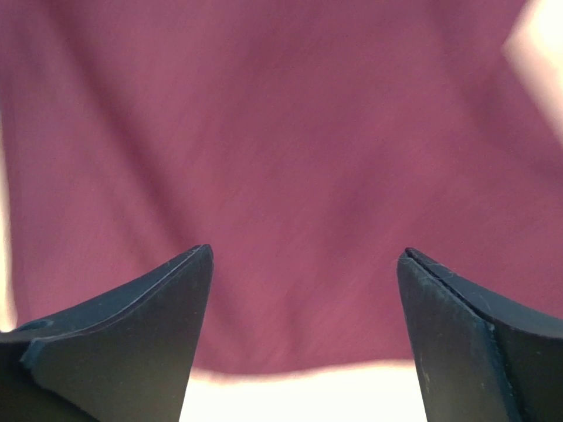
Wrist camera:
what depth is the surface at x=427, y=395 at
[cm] 10.9 cm
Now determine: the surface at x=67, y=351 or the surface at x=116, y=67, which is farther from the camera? The surface at x=116, y=67
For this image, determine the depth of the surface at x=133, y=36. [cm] 29.8 cm
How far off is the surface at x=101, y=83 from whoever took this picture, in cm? 30.4 cm
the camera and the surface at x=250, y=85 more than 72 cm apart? Nope
